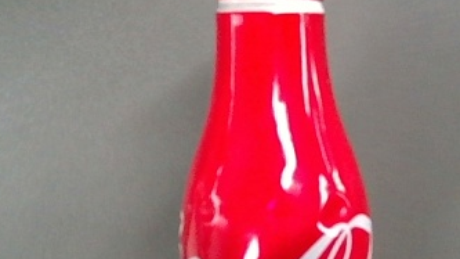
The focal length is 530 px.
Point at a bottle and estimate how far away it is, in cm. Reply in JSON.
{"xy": [276, 215], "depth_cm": 11.5}
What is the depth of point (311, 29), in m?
0.124
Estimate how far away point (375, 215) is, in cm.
28.6
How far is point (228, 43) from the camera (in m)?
0.123
